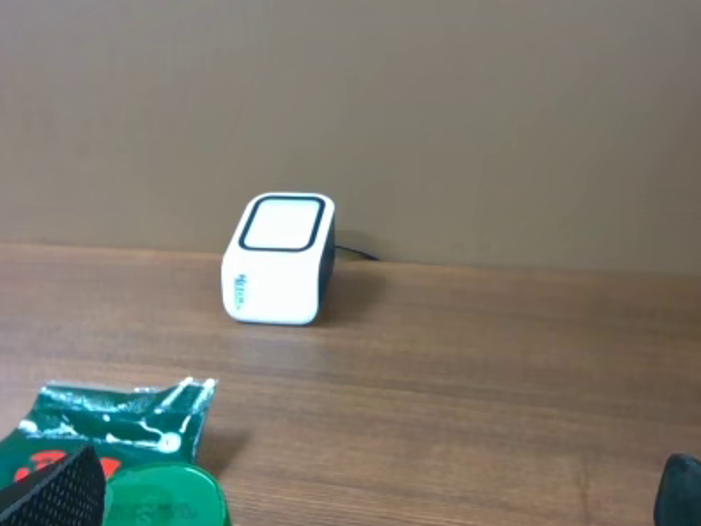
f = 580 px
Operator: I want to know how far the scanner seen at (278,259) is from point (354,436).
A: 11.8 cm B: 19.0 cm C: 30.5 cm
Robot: B
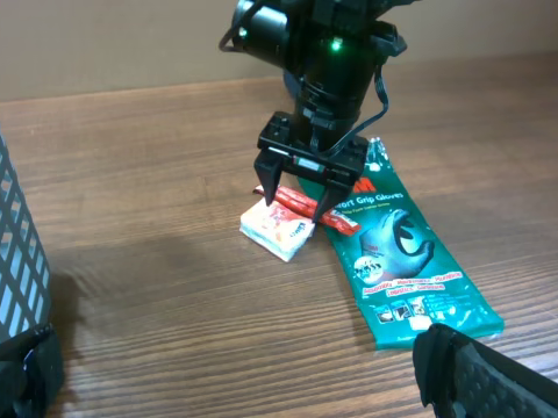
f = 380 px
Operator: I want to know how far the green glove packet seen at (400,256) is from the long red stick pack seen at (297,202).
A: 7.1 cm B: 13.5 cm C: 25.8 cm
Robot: B
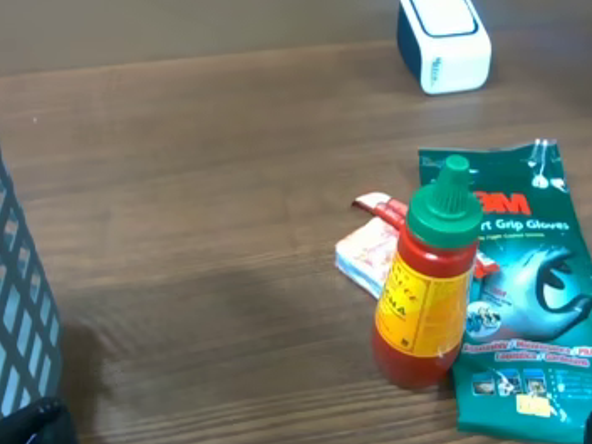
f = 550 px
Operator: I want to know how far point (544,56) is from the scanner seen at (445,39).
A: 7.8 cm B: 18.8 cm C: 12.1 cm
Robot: B
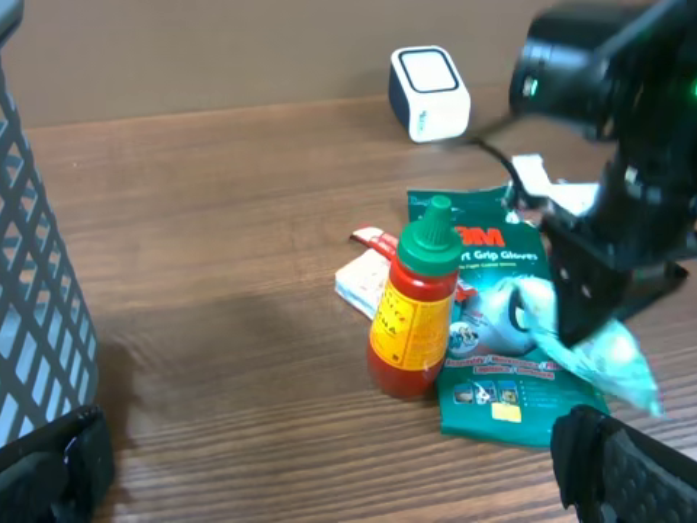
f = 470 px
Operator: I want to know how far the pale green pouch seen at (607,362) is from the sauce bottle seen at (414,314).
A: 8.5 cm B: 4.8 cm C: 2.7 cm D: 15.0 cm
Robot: D
